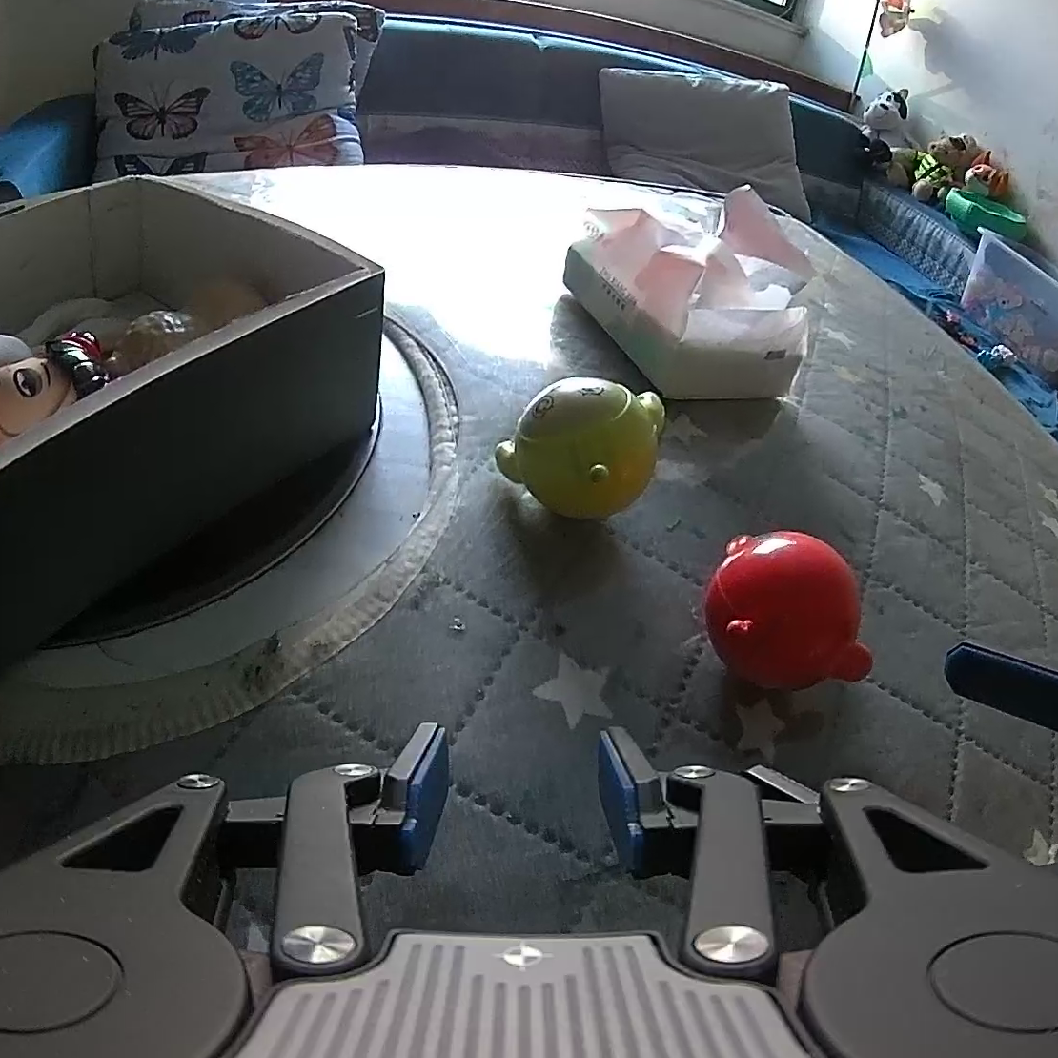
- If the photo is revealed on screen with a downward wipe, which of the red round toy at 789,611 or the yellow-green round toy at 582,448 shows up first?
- the yellow-green round toy
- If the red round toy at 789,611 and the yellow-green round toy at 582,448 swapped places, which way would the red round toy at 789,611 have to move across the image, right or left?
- left
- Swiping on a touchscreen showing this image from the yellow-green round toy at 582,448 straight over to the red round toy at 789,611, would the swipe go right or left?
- right
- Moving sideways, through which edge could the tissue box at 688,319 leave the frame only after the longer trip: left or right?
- left
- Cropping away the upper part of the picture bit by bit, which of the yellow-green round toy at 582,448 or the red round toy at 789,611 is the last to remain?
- the red round toy
